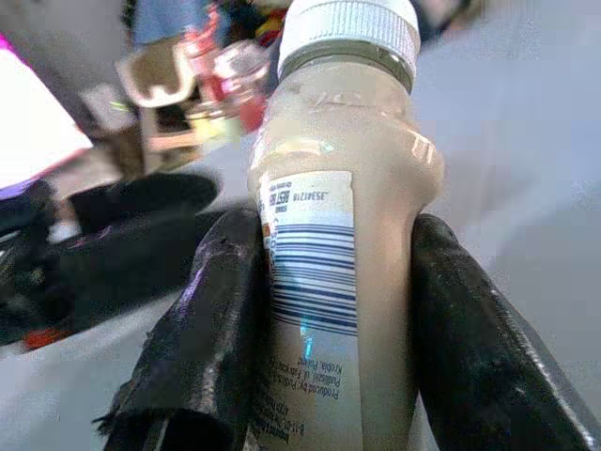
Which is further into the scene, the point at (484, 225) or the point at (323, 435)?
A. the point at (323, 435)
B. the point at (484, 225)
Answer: B
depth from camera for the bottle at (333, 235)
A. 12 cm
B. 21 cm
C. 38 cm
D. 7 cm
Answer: D
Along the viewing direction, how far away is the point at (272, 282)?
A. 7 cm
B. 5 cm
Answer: A
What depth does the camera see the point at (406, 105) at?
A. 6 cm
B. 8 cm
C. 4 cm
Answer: B
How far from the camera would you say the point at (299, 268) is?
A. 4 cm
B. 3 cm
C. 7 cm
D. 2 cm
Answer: C
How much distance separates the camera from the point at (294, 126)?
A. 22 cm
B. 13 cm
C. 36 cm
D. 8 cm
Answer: D
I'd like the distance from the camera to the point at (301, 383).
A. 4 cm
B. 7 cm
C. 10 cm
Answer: B
